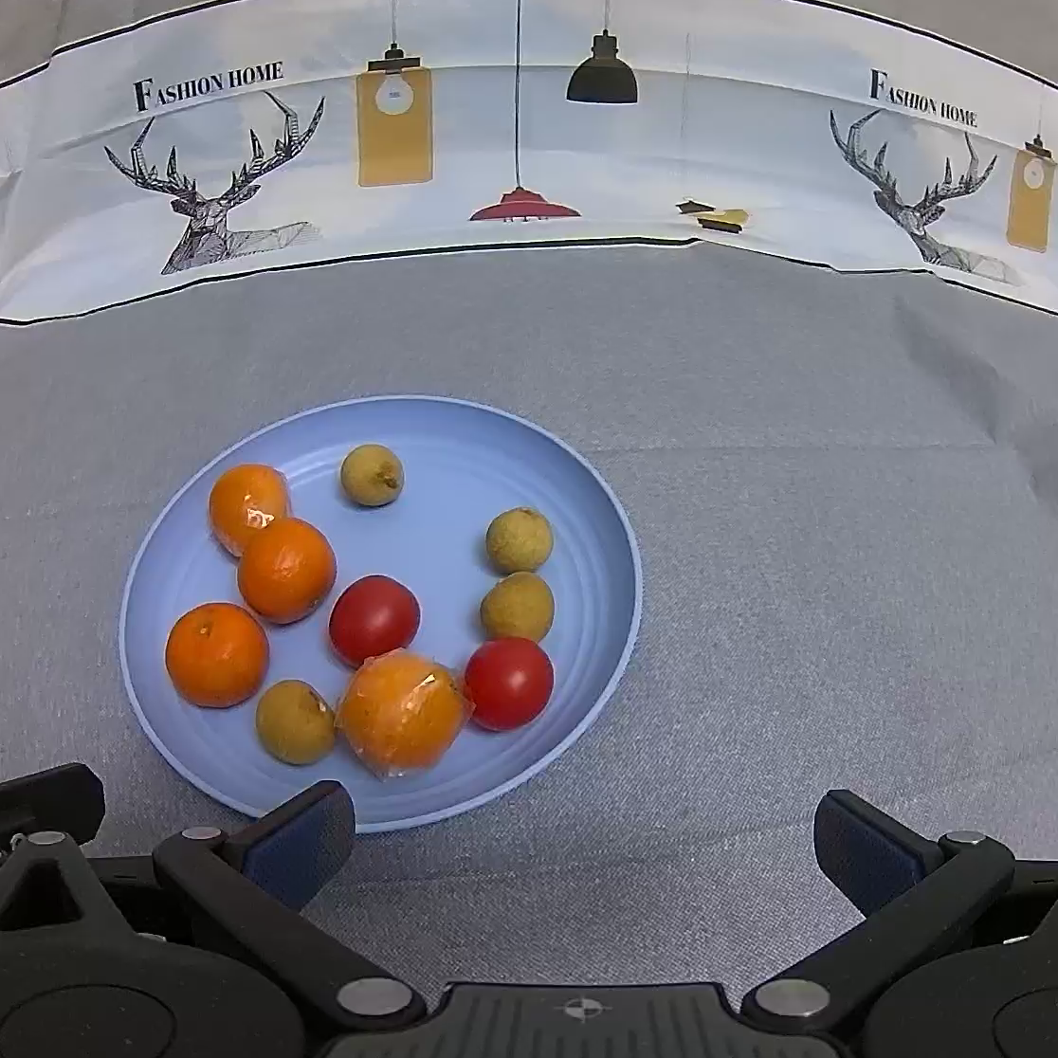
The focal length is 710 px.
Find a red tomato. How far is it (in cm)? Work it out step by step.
Location: (509, 676)
Edge pixels: (466, 696), (552, 667)
Size in pixels = √((552 − 466)² + (696 − 667)²) = 91 px
Physical size ≈ 2.9 cm
Distance = focal length × physical size ÷ size in pixels = 710 × 2.9 ÷ 91 = 22.6 cm
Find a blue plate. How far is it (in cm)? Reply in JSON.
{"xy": [473, 462], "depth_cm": 30.2}
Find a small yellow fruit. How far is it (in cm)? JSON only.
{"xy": [294, 723], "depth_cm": 21.1}
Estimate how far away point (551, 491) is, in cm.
29.0
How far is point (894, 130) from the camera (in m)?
0.485
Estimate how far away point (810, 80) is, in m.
0.452
